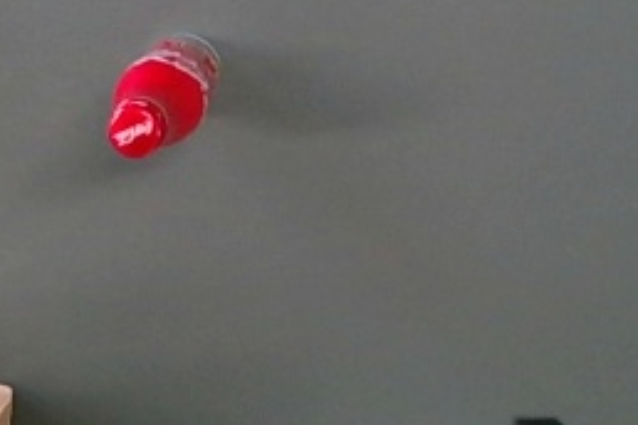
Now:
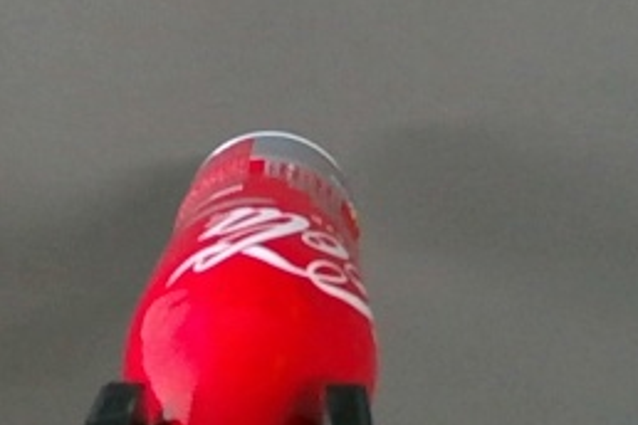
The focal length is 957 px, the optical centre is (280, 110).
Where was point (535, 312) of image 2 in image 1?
[338, 149]
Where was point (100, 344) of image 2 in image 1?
[79, 185]
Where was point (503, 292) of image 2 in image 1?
[317, 138]
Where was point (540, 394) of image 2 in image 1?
[348, 200]
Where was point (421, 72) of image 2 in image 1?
[253, 8]
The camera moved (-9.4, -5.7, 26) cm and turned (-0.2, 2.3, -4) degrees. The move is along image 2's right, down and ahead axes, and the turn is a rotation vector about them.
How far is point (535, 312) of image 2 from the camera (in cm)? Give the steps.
Match in image 1: (338, 149)
Lens distortion: small
Corrected for the turn = (338, 149) rotated by (0.2, -2.3, 4) degrees = (297, 148)
Disparity in x = 297 − 535 = -238 px
Pixels from centre = 297 − 280 = 17 px
Depth = (focal length × move right − pixels from centre × move ahead) / disparity = (957 × (-9.4) − 17 × 26) / (-238) = (-8995.8 − 442) / (-238) = -9437.8 / (-238) = 39.7 cm
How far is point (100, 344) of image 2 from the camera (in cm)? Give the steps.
Match in image 1: (79, 185)
Lens distortion: small
Corrected for the turn = (79, 185) rotated by (0.2, -2.3, 4) degrees = (34, 167)
Disparity in y = 167 − 344 = -177 px
Pixels from centre = 167 − 110 = 57 px
Depth = (focal length × move down − pixels from centre × move ahead) / disparity = (957 × (-5.7) − 57 × 26) / (-177) = (-5454.9 − 1482) / (-177) = -6936.9 / (-177) = 39.2 cm
